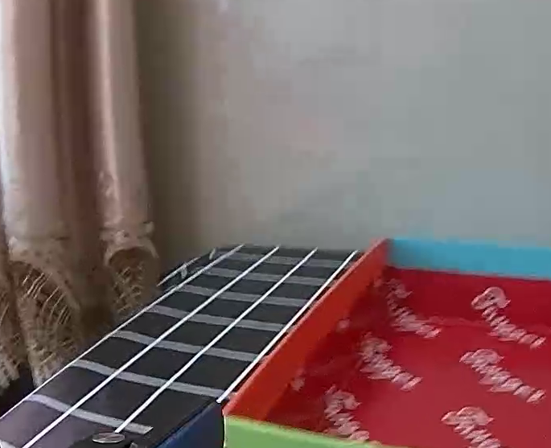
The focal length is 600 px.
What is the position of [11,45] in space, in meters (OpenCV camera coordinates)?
(-0.260, -0.171, 0.524)

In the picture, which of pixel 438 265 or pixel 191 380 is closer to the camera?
pixel 191 380

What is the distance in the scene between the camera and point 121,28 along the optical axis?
57.8 cm

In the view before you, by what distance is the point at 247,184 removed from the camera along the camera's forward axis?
0.642 metres

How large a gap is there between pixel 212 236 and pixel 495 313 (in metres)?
0.368

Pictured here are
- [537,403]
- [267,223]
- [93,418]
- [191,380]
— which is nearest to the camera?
[537,403]

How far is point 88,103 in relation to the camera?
59.8cm

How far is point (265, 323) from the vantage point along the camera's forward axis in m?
0.416

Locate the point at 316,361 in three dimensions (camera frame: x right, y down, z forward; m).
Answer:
(0.019, 0.066, 0.285)

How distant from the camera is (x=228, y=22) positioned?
2.005 feet

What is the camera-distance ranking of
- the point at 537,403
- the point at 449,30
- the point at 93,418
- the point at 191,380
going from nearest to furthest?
the point at 537,403, the point at 93,418, the point at 191,380, the point at 449,30

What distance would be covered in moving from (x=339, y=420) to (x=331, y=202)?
0.347 m

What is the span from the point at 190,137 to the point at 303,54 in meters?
0.156

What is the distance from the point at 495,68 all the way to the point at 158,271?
1.331ft

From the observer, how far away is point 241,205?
2.130 feet

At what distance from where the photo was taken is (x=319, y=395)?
0.941 ft

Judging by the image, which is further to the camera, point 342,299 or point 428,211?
point 428,211

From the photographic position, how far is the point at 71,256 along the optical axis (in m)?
0.594

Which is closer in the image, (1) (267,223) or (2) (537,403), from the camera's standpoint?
(2) (537,403)

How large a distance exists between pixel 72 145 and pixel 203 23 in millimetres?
186

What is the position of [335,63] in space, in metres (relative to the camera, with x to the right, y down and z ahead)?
(0.056, -0.159, 0.578)

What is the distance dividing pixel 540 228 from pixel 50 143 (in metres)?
0.487

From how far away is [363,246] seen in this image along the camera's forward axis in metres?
0.607
